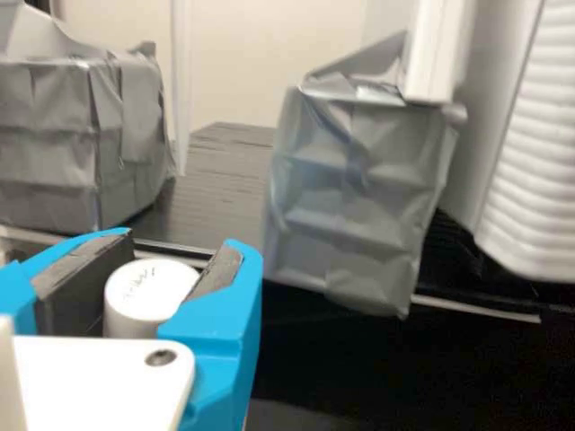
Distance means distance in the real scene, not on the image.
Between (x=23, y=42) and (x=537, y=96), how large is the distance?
0.301 metres

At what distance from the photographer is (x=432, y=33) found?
0.167m

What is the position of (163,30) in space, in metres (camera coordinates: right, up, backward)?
(-0.240, 0.365, -0.774)

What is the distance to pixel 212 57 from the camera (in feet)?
2.551

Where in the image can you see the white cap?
(147, 300)

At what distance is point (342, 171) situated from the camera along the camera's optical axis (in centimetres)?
19.8

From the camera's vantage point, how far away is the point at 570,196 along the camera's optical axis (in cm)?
16.7

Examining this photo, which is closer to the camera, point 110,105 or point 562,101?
point 562,101

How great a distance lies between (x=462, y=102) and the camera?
23.5cm

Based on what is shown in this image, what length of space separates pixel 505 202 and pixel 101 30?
868mm

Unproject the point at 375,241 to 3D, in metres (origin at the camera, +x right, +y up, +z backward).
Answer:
(0.047, -0.014, -0.210)

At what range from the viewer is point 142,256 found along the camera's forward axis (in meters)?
0.271

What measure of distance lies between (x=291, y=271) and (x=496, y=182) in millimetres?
117

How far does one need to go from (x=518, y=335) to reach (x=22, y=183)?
0.379 metres

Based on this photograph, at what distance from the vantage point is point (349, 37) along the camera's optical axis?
699mm

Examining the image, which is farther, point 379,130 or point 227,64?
point 227,64

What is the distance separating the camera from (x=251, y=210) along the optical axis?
0.340 metres

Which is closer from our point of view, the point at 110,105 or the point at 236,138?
the point at 110,105

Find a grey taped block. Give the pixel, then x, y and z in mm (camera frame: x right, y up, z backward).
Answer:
[359,206], at (38, 5, -204)
